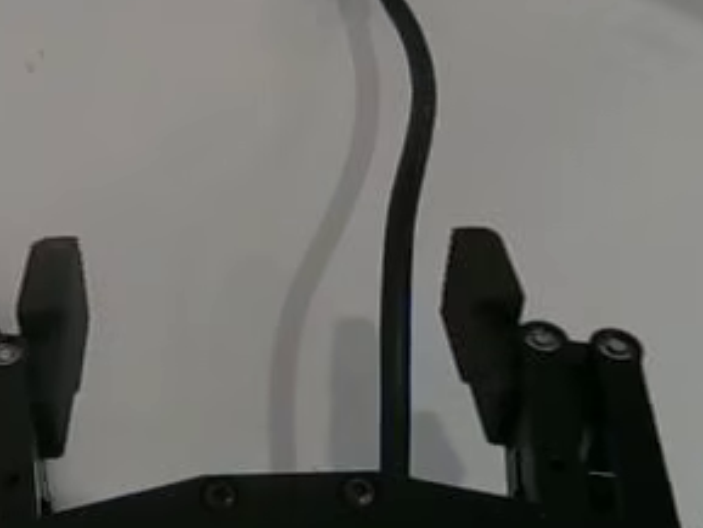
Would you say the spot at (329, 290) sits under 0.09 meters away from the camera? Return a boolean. false
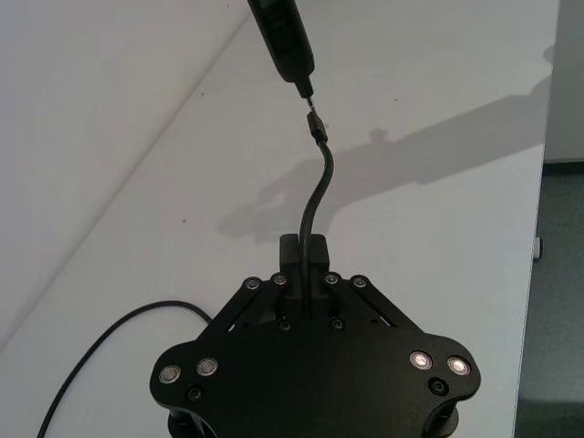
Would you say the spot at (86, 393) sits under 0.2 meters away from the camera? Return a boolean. false
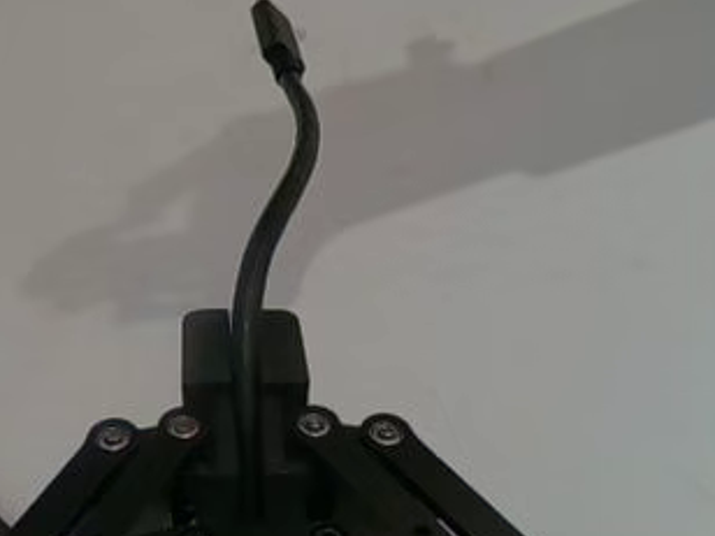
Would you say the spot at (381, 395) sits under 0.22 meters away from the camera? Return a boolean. false
